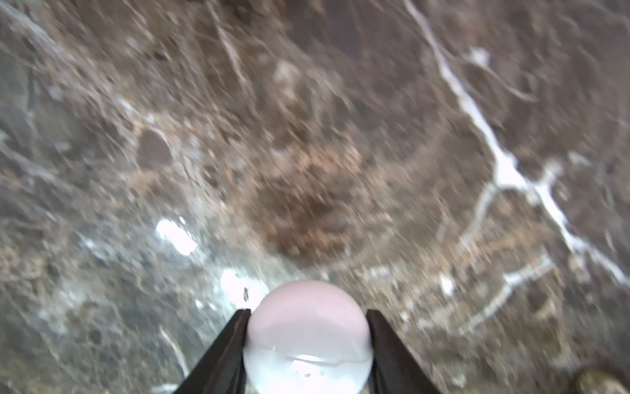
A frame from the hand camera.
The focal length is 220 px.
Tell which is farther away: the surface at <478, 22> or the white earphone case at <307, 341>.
surface at <478, 22>
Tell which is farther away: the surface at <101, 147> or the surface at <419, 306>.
surface at <419, 306>
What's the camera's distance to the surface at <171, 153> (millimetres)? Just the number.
101
